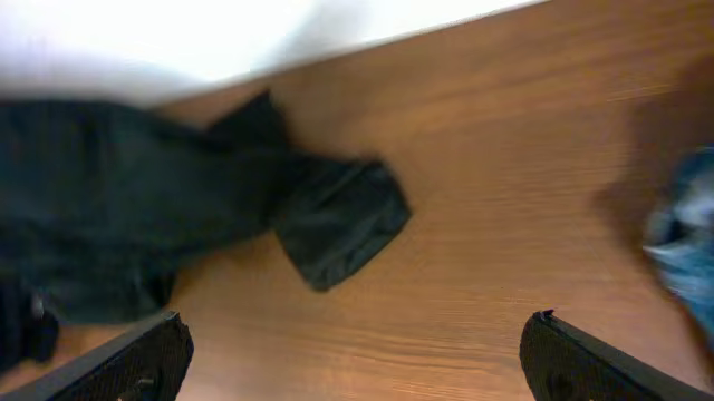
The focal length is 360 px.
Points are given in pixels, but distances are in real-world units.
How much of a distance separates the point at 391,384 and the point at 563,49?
1.375ft

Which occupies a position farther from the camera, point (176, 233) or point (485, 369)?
point (176, 233)

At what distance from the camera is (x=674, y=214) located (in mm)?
286

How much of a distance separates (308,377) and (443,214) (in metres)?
0.249

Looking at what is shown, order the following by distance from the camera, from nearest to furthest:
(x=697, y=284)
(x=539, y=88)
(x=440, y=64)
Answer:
1. (x=697, y=284)
2. (x=539, y=88)
3. (x=440, y=64)

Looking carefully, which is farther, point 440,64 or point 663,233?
point 440,64

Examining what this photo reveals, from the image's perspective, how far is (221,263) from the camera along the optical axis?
1.721 ft

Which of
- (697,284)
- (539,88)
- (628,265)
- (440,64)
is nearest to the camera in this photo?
(697,284)

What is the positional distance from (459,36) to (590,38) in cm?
14.7

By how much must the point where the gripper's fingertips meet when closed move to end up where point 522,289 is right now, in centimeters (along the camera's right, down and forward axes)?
(16.9, 5.5, 26.6)

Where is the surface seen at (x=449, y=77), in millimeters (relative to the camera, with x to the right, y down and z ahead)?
(120, -154, 455)

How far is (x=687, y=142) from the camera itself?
338 millimetres

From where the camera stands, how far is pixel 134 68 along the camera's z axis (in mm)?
591

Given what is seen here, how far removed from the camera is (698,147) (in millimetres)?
333

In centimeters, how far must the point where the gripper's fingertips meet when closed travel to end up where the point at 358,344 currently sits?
34.4

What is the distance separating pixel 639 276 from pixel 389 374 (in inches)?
10.19

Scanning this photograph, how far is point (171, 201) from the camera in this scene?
0.399m

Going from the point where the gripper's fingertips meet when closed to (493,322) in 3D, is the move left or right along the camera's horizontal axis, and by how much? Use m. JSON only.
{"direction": "right", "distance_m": 0.141}

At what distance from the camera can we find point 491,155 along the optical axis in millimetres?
408

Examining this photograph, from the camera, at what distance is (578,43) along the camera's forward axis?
0.401m

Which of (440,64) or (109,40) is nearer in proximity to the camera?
(440,64)

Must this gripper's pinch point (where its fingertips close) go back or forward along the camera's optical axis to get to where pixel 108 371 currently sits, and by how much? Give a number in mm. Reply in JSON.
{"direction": "back", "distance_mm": 28}

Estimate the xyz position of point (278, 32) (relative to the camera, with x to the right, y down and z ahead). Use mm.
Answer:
(-105, -231, 501)

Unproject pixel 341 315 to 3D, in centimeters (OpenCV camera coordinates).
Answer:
(-1.4, 13.9, 43.0)

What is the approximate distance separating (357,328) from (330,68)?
36.5 centimetres

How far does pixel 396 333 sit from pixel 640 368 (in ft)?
1.165

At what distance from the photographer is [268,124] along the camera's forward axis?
0.533 metres
